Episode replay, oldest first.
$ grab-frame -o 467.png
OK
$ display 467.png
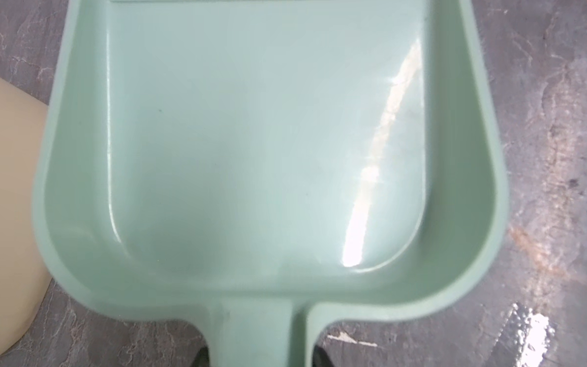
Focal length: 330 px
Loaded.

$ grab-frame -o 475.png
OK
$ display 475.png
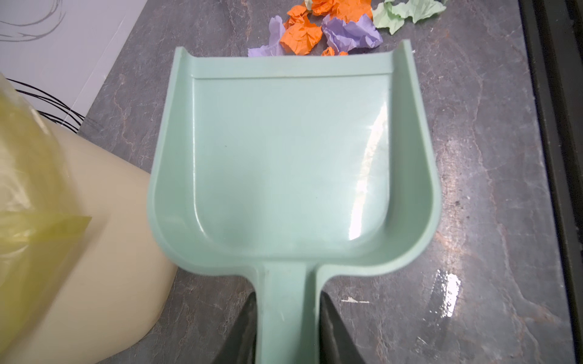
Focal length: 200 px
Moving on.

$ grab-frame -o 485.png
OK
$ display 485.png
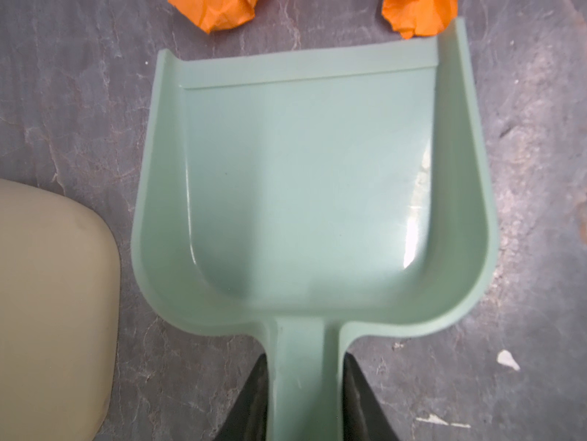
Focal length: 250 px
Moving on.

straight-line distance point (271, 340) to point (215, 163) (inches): 3.5
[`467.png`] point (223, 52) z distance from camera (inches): 5.1
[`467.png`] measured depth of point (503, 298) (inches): 6.9
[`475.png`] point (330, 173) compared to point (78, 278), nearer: point (330, 173)
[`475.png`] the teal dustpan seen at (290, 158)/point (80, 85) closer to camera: teal dustpan seen at (290, 158)
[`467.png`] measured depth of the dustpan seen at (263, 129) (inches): 5.0
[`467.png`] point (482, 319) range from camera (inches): 6.9
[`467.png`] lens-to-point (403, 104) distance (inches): 5.1
